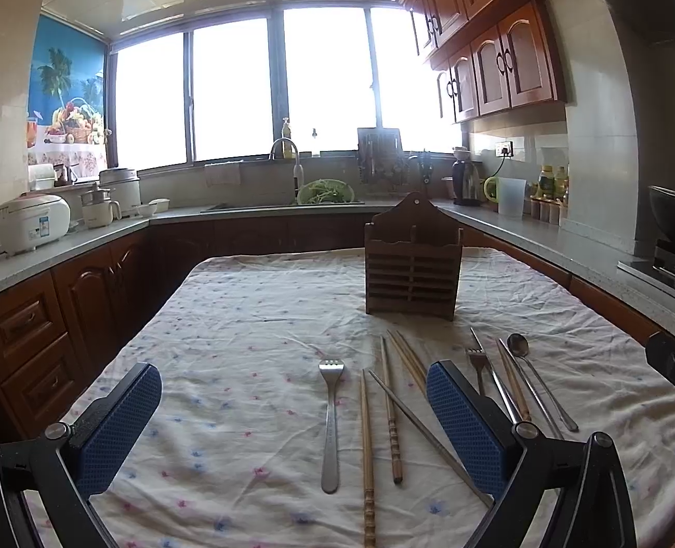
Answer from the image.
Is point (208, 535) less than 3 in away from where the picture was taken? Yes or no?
No.
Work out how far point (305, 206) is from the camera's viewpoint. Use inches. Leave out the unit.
56.9
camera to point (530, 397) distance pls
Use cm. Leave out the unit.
28.9
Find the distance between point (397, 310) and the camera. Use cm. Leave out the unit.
49.9
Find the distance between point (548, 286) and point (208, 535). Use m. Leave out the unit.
0.699
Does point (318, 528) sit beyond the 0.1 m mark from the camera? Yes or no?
Yes.
